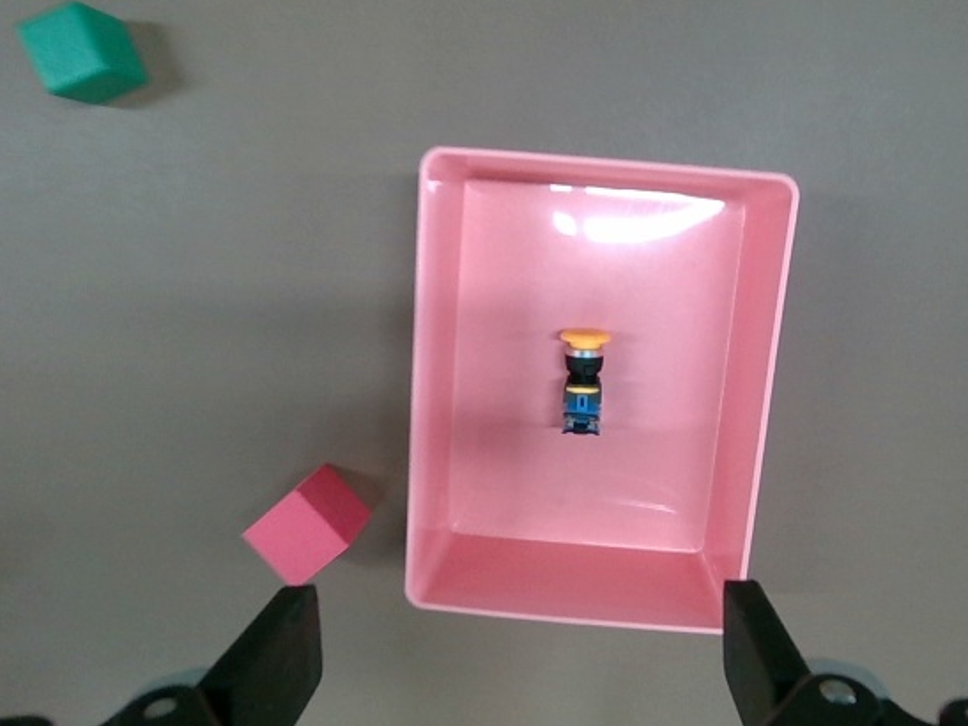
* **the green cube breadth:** 6.9 cm
